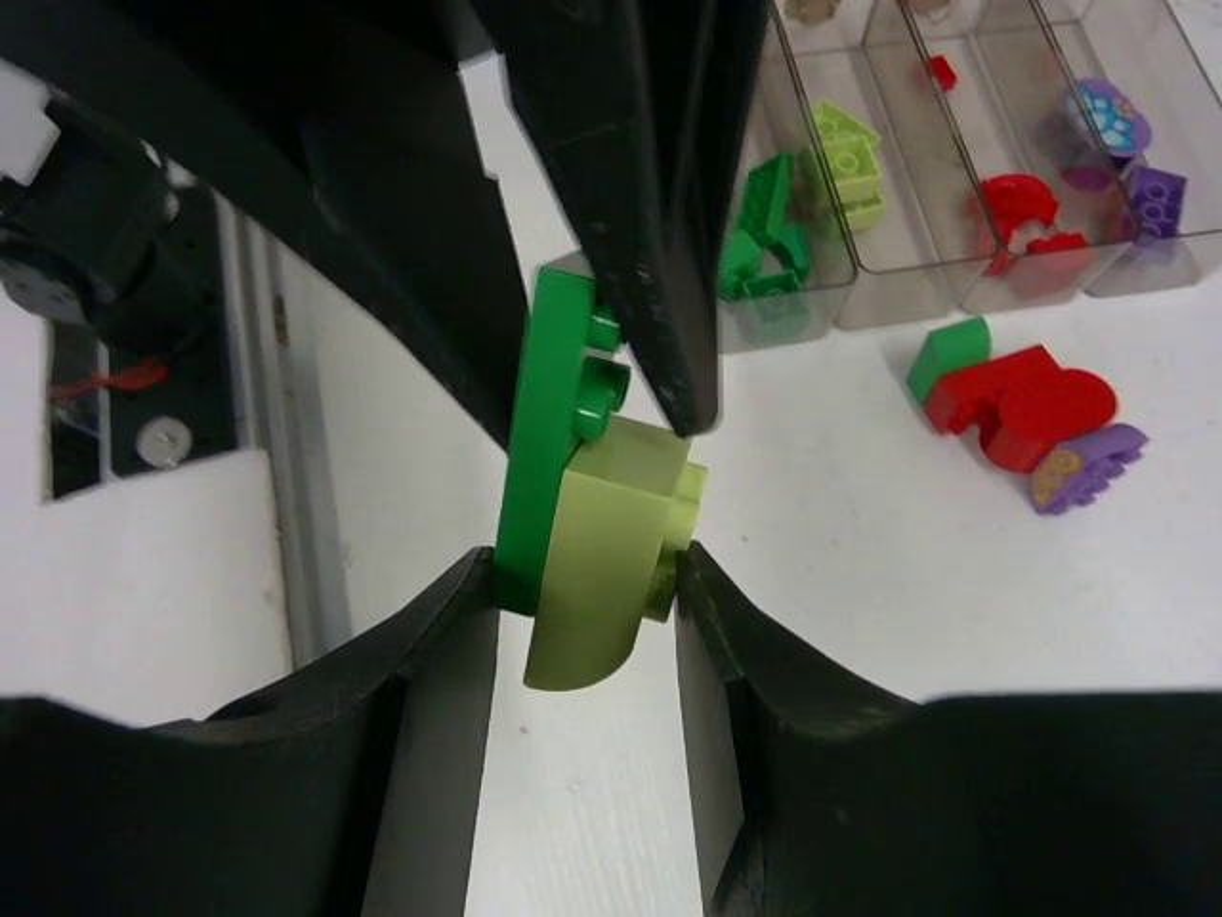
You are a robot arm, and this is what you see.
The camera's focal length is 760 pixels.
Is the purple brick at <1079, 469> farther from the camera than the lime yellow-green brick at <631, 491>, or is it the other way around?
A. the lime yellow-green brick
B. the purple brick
B.
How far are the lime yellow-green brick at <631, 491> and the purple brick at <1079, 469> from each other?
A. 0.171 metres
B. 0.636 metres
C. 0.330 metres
C.
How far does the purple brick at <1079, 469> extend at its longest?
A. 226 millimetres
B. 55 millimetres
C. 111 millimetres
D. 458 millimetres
B.
